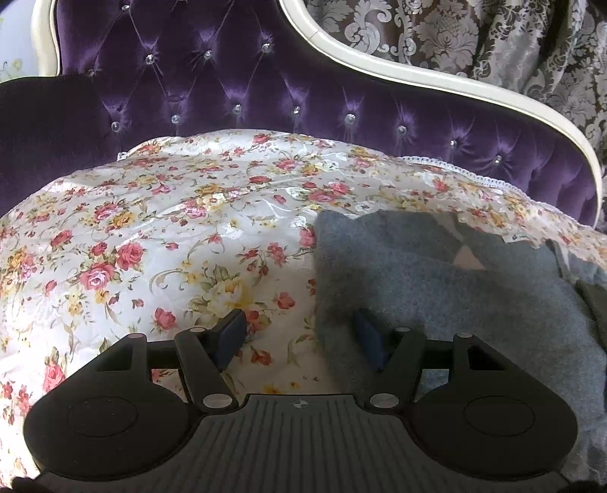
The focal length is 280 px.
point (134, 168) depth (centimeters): 30
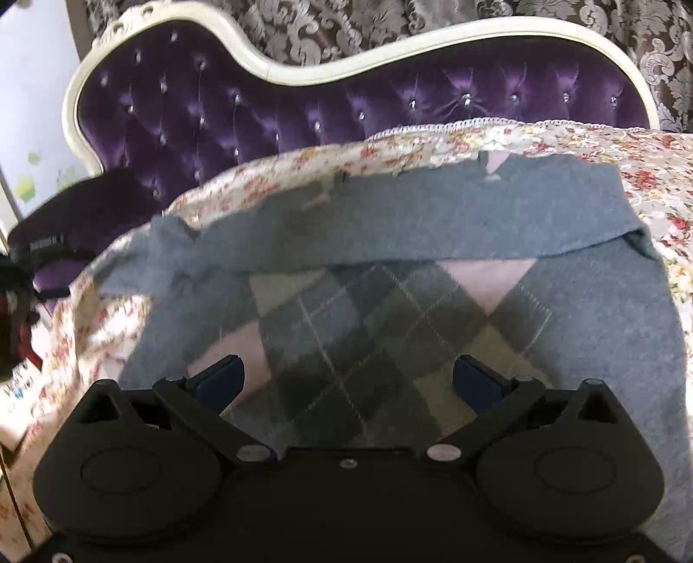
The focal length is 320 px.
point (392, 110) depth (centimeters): 51
